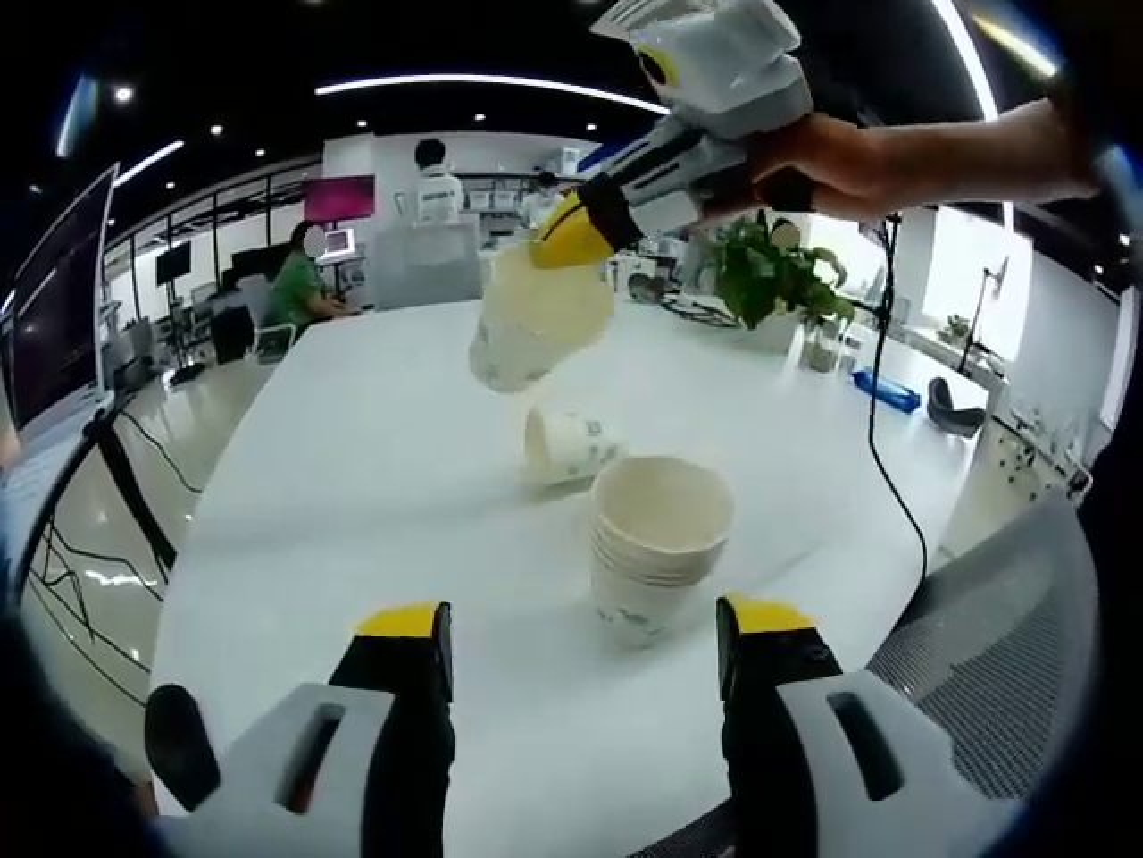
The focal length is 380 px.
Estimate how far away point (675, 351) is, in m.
0.74
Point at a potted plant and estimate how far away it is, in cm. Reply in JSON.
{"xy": [777, 269], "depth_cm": 68.3}
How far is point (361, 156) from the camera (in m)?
2.95
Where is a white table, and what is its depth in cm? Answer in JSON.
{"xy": [358, 483], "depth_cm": 33.3}
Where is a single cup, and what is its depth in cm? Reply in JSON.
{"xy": [568, 447], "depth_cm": 31.7}
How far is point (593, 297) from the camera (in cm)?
20.0
